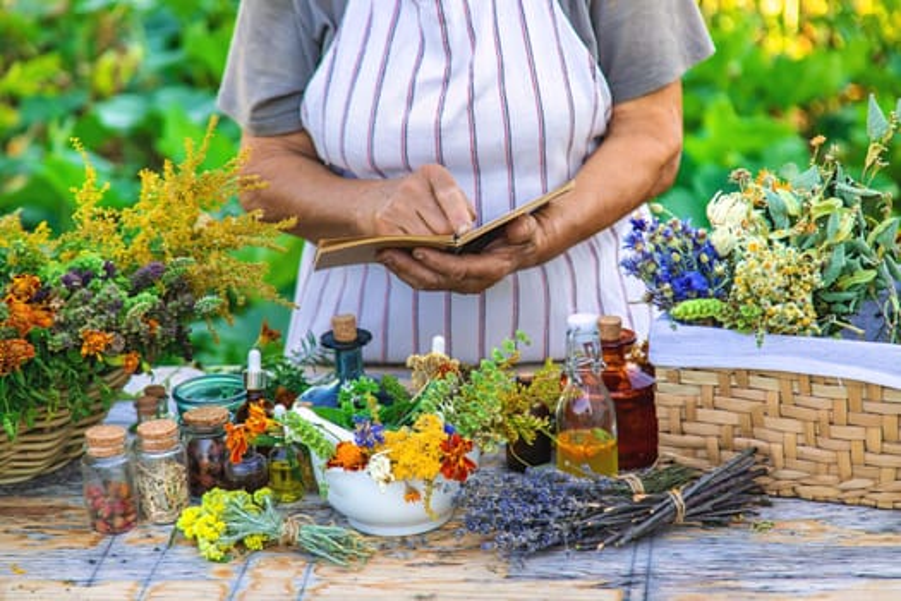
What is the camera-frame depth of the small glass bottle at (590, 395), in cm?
214.2
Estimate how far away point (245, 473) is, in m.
2.163
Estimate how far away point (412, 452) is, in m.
2.091
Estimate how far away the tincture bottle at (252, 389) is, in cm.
219.8
